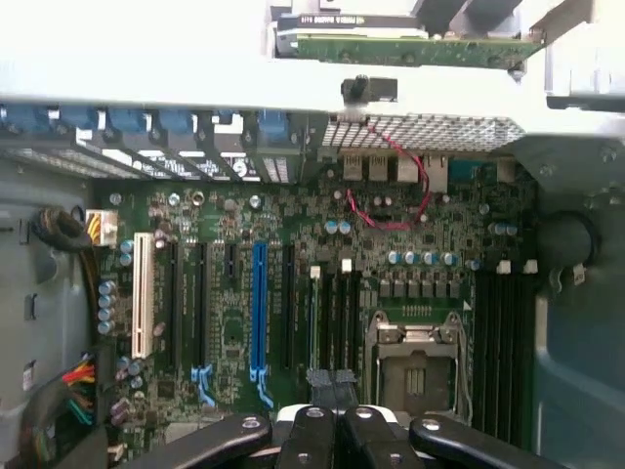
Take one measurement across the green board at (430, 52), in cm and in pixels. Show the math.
True size ≈ 14.6 cm
Edges: (293, 51), (531, 54)
Size in the image = √((531 - 293)² + (54 - 51)²) = 238 px
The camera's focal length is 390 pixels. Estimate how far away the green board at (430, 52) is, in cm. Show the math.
Depth = focal length · true size / size in the image = 390 · 14.6 / 238 = 23.9 cm
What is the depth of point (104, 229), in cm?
25.9
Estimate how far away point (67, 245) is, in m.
0.222
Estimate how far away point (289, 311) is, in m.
0.276
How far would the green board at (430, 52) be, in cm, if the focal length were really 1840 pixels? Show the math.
Depth = focal length · true size / size in the image = 1840 · 14.6 / 238 = 112.9 cm
